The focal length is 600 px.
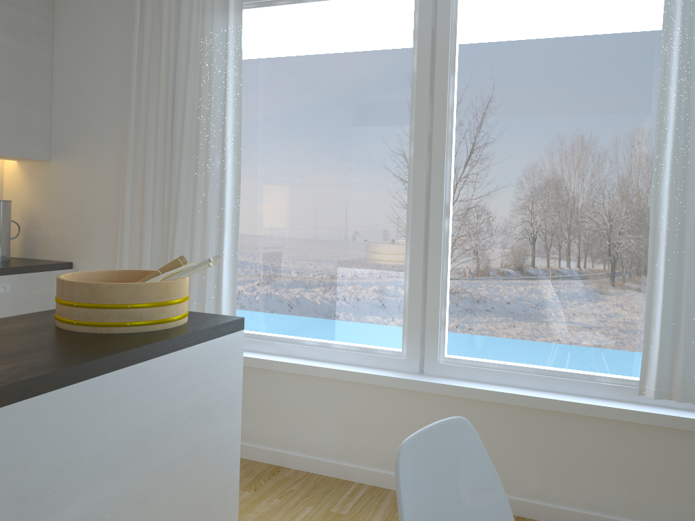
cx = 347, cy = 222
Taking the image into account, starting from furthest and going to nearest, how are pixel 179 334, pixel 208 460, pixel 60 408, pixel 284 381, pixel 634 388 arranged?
pixel 284 381 > pixel 634 388 > pixel 208 460 > pixel 179 334 > pixel 60 408

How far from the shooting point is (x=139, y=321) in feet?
5.46

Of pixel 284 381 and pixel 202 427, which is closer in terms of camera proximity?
pixel 202 427

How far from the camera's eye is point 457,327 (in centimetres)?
282

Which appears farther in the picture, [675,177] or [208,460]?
[675,177]

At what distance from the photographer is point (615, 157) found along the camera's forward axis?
2570 mm

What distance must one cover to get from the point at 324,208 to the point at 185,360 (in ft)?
4.95

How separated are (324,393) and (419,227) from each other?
0.95 meters

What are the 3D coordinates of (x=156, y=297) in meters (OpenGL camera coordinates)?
(-0.54, -0.21, -1.69)

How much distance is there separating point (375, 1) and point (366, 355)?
1.74 metres

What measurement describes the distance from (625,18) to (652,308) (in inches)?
48.0

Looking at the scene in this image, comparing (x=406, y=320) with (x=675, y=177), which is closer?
(x=675, y=177)

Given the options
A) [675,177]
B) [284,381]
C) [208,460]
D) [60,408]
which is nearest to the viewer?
[60,408]

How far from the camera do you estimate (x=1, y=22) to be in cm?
329

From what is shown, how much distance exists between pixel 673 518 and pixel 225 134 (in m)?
2.62

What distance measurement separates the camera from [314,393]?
9.81ft

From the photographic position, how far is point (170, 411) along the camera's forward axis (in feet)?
5.30

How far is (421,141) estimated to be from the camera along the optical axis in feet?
9.34

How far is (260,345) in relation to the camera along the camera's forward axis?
3170 mm

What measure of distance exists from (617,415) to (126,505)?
1904 millimetres

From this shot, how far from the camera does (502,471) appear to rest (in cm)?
266

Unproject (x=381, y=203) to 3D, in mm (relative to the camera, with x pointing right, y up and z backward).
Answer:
(165, 92, -2957)

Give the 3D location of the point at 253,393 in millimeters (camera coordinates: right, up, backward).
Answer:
(-488, -889, -3118)
